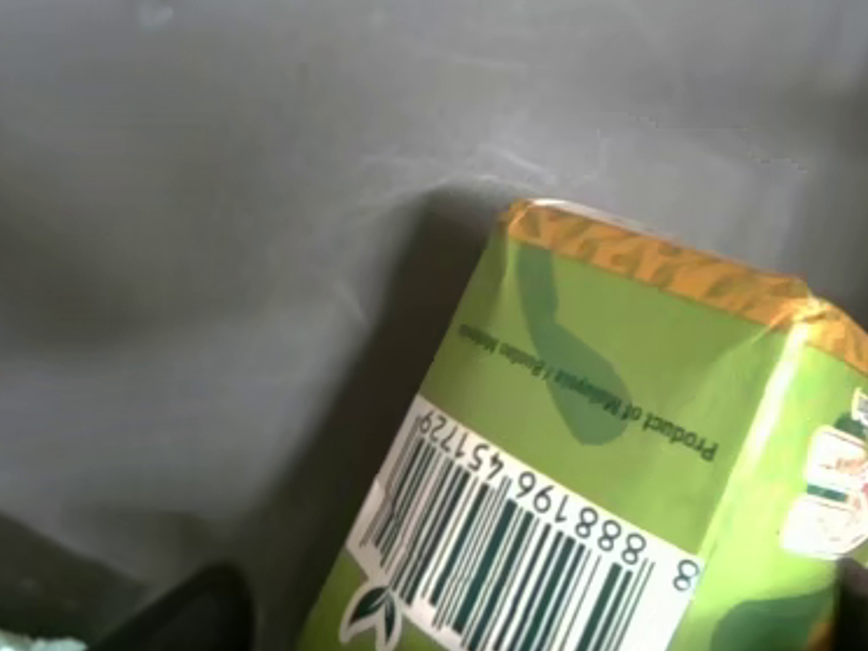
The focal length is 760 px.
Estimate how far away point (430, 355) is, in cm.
11.1
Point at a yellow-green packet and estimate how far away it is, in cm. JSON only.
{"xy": [661, 442], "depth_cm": 6.8}
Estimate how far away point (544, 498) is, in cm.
7.0
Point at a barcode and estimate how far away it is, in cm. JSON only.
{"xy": [526, 577], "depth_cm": 6.9}
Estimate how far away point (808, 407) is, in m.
0.067
